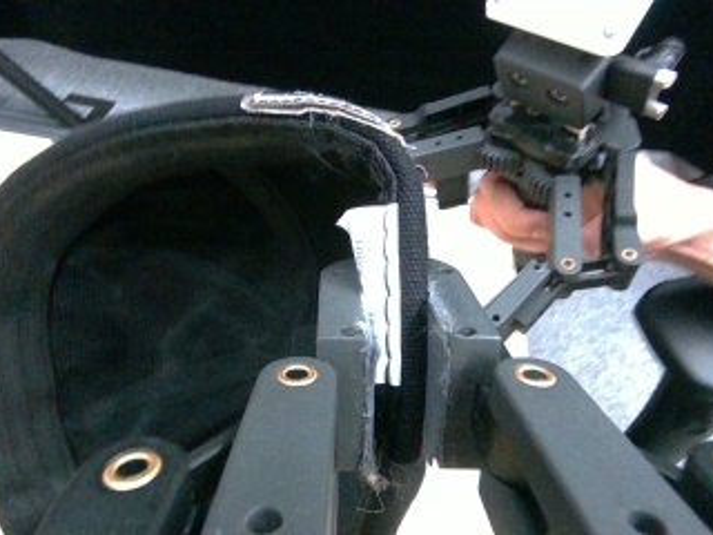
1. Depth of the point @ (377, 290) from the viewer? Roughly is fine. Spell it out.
nine centimetres
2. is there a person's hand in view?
yes, on the right
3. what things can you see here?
a black cap, two dark grippers, a hand, grey carpet
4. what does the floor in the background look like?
it looks like speckled grey carpet.
